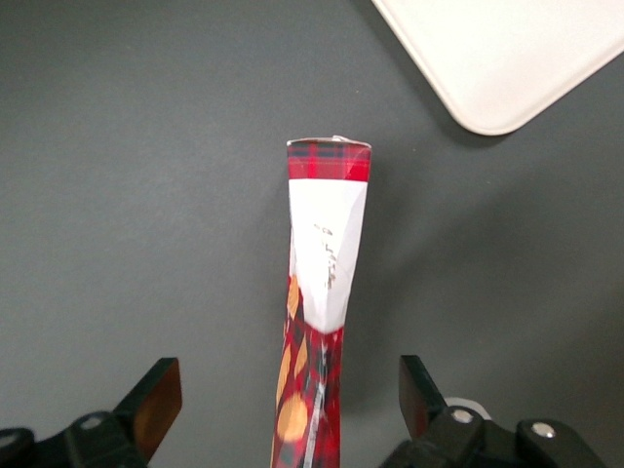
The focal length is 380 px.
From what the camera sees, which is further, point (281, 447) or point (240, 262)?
point (240, 262)

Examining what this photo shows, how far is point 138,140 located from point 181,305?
0.130 m

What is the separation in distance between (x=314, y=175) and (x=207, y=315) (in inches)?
6.92

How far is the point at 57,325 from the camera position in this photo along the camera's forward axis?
0.303 metres

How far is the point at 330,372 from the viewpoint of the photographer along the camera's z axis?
18.6 centimetres

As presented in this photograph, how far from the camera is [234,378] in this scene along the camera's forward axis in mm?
305

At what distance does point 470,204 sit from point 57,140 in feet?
1.027

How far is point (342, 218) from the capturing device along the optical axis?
0.175m

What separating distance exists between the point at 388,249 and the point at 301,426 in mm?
142

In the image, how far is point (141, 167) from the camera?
28.3 cm

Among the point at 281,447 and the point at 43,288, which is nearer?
the point at 281,447

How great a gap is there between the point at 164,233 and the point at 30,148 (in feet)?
0.388

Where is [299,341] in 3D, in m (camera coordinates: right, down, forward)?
(-0.008, 0.054, 0.199)

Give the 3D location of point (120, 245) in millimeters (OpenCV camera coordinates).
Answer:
(-151, 5, 292)

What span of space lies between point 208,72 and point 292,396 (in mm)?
226

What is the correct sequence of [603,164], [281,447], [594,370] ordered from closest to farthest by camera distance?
[281,447], [603,164], [594,370]

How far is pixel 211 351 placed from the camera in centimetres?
30.2

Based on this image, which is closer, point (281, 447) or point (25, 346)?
point (281, 447)

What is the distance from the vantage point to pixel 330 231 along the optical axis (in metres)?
0.175

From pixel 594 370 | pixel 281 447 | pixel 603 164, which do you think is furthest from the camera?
pixel 594 370

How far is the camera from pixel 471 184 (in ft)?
0.910

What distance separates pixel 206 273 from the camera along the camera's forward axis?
11.55 inches

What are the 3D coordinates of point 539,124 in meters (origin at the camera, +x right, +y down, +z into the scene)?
(0.162, -0.083, 0.270)
